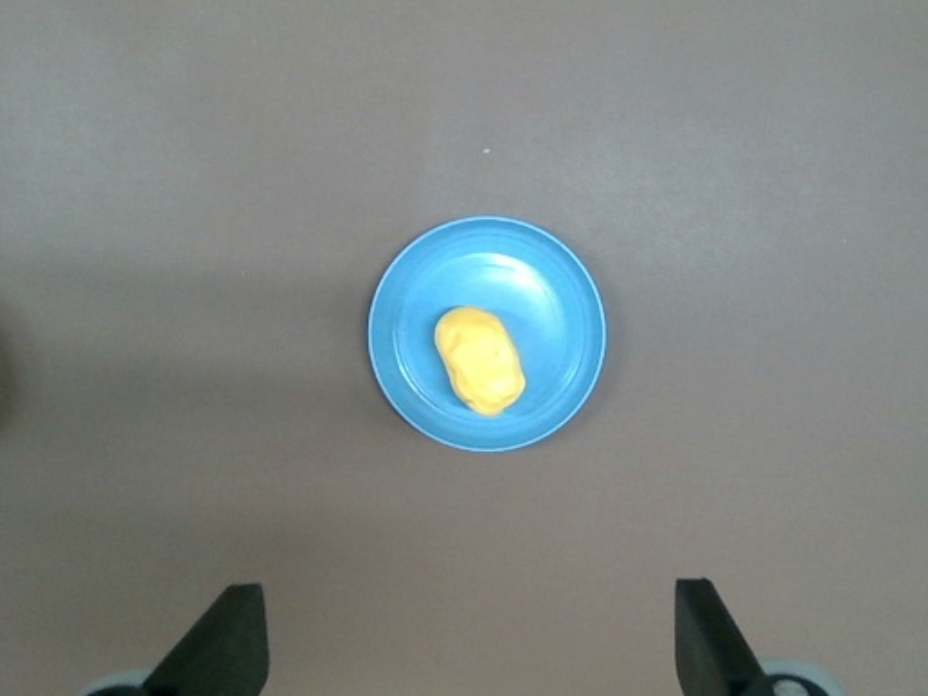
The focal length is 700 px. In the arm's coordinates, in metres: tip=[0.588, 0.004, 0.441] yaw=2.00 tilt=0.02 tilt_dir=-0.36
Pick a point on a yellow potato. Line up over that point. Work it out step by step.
Yellow potato: at (473, 344)
Going straight down, the gripper lands at: (505, 350)
Offset right in the image ≈ -0.024 m
Offset up in the image ≈ 0.005 m
Image right, in the arm's axes = (cos(yaw), sin(yaw)) = (cos(2.00), sin(2.00)) = (-0.416, 0.909)
Image up, in the arm's axes = (-sin(yaw), cos(yaw)) = (-0.909, -0.416)
Move = offset right × image right + offset up × image up = -0.024 × (-0.416, 0.909) + 0.005 × (-0.909, -0.416) = (0.005, -0.024) m
Goal = tip + move = (0.588, 0.004) + (0.005, -0.024) = (0.593, -0.020) m
Length of the move = √(0.005² + (-0.024)²) = 0.025 m
Lined up to begin with (within 0.02 m)? 0.025 ≥ 0.02, so no
